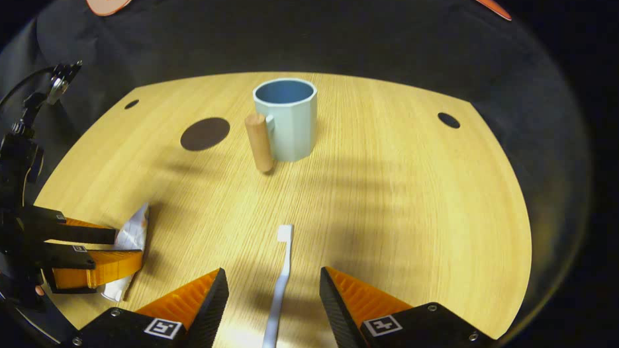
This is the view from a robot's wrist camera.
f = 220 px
Q1. Estimate the camera's range to the point at (x=349, y=225).
[A] 11.7 cm
[B] 5.6 cm
[C] 24.5 cm
A1. C

Q2. Give the depth of the point at (x=213, y=81) relative to the camera.
[A] 49.9 cm
[B] 214.7 cm
[C] 132.0 cm
[D] 81.2 cm
A2. A

Q3. What is the distance between the point at (x=349, y=225) and the point at (x=332, y=53), measured point to point?
[A] 44.1 cm
[B] 30.8 cm
A3. A

Q4. Compute the depth of the point at (x=332, y=53) in camera coordinates.
[A] 24.9 cm
[B] 43.7 cm
A4. B

Q5. Which one's further back, the point at (x=357, y=97) or the point at (x=246, y=169)?
[A] the point at (x=246, y=169)
[B] the point at (x=357, y=97)
A5. B

Q6. Compare the point at (x=410, y=93) with the point at (x=221, y=174): which one is closer to the camera?
[A] the point at (x=221, y=174)
[B] the point at (x=410, y=93)
A6. A

Q7. Estimate the distance that separates the point at (x=410, y=93) and the point at (x=213, y=81).
[A] 25.1 cm
[B] 108.1 cm
[C] 52.1 cm
A7. C

